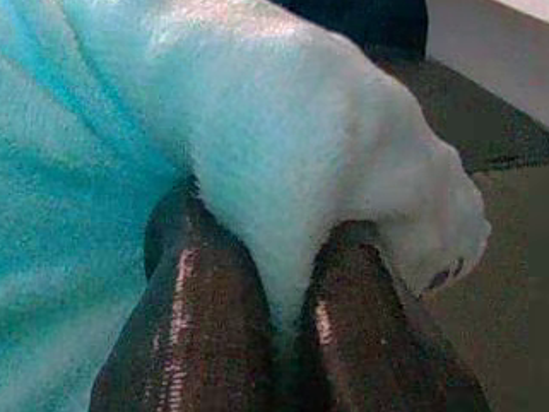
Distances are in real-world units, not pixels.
(1) What is the Euclidean distance between point (127, 139) and point (339, 303)? Round it. Use a full sentence.
Solution: In the real scene, point (127, 139) and point (339, 303) are separated by 2 inches, point to point.
(2) What is the distance between point (483, 409) and point (62, 135), measured point to point? Round it. Use a full sentence.
Solution: As the crow flies, point (483, 409) to point (62, 135) is 3 inches.
(3) Determine whether point (339, 303) is positioned at a distance of less than 1 inch from the camera.
Solution: no
(4) Assess if point (402, 310) is at a larger distance from the camera than point (127, 139).
Solution: no
(5) I need to know which of point (483, 409) and point (62, 135) is farther from the camera. Use a full sentence.
Solution: Given point (483, 409) and point (62, 135), the farther one from the lens is point (62, 135).
(6) Find the depth of point (401, 301). Round it. Use a full sentence.
Solution: The camera sees point (401, 301) at a depth of 3 inches.
